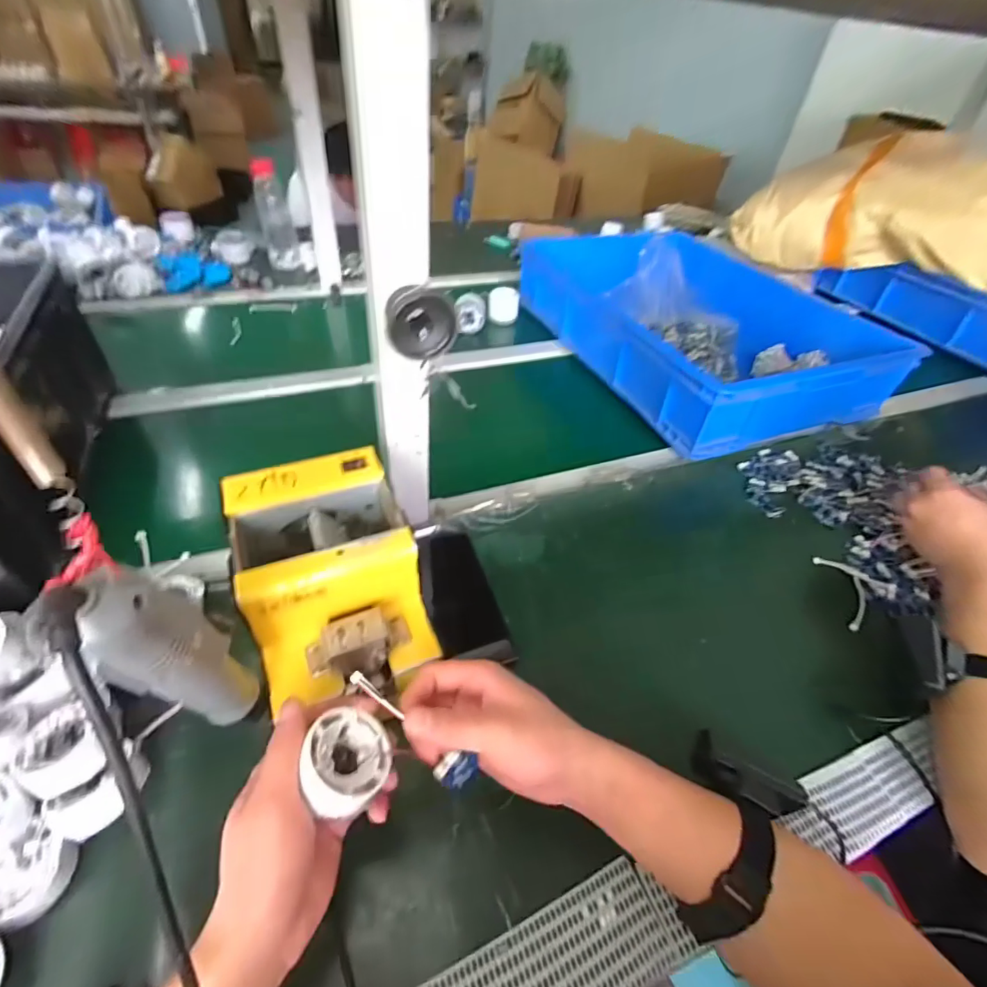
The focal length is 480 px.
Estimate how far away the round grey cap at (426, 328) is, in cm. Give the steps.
Opposite edges: (421, 285), (421, 362)
Real size ≈ 5.8 cm
Size in the image = 362 - 285 = 77 px
Distance = focal length · real size / size in the image = 480 · 5.8 / 77 = 36.2 cm
